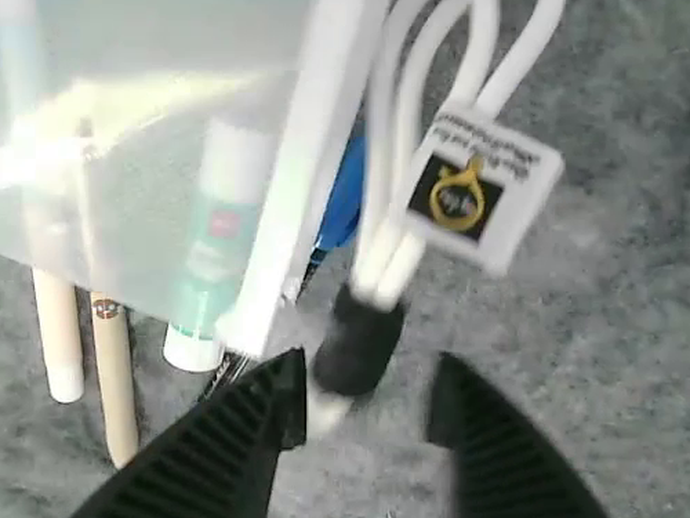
camera-nearest of the surface at (222, 256) and the surface at (2, 468) ... surface at (222, 256)
camera-nearest of the surface at (240, 32) and the surface at (65, 305) ... surface at (240, 32)
camera depth of the surface at (523, 368) (m) ... 0.209
the surface at (202, 113)–the surface at (240, 32) distance (m) ... 0.027
the surface at (18, 297) depth estimate (m) ... 0.226
d(the surface at (2, 468), the surface at (222, 256)) (m) ... 0.137
the surface at (202, 113) depth value (m) ... 0.197
